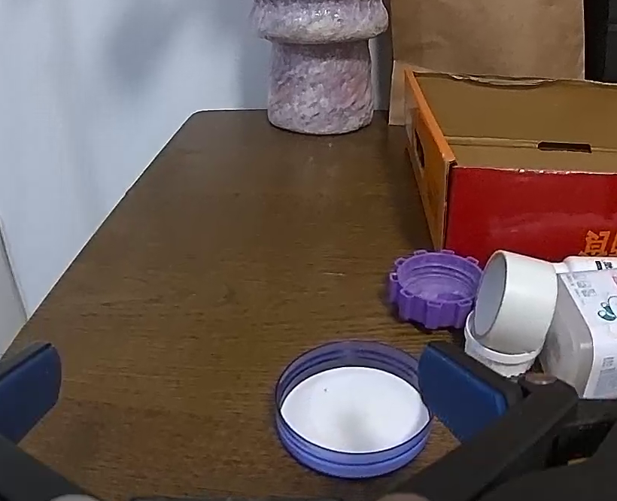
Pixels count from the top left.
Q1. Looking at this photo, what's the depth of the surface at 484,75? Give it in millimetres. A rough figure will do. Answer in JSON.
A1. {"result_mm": 538}

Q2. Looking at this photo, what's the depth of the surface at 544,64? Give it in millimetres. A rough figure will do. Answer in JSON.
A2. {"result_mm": 516}

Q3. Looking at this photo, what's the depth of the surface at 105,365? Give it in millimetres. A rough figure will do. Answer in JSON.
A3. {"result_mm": 267}

